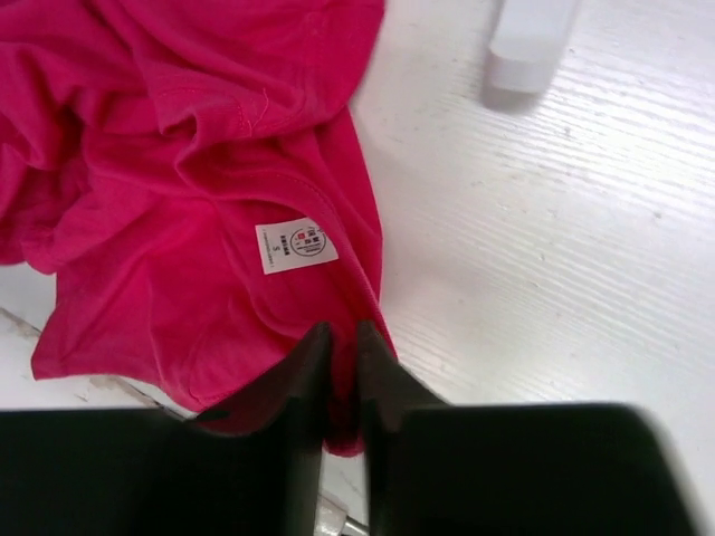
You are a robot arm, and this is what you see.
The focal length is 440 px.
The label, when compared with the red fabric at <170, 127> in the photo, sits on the right.
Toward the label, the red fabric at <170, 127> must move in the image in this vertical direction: down.
